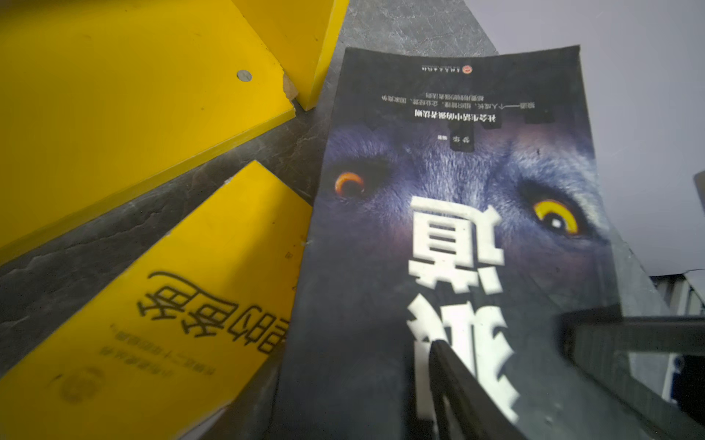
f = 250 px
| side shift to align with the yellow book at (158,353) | Left 70 millimetres |
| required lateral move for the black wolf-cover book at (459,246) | Right |
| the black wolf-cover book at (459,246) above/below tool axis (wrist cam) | Up 32 millimetres |
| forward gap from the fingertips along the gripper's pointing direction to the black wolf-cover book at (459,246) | 24 millimetres |
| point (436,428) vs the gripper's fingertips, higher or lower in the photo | Lower |
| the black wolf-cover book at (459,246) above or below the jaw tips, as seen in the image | Above |
